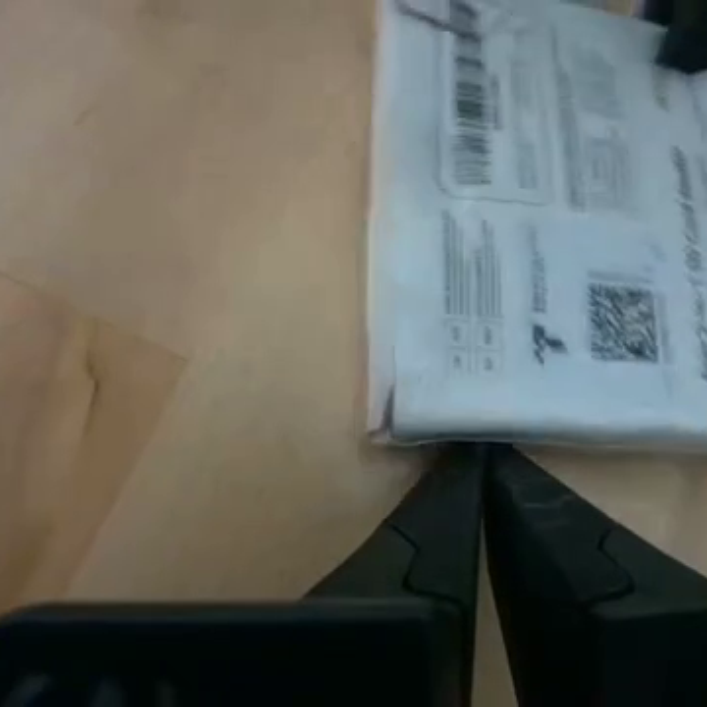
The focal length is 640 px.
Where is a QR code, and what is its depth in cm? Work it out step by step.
Position in the image: (621, 303)
Edges: (623, 285), (623, 360)
Apparent span = 360 - 285 = 75 px
Actual span ≈ 1.4 cm
Depth = focal length * actual span / apparent span = 640 * 1.4 / 75 = 11.9 cm
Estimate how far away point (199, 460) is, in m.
0.094
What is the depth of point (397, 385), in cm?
9.7
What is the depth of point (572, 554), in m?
0.067
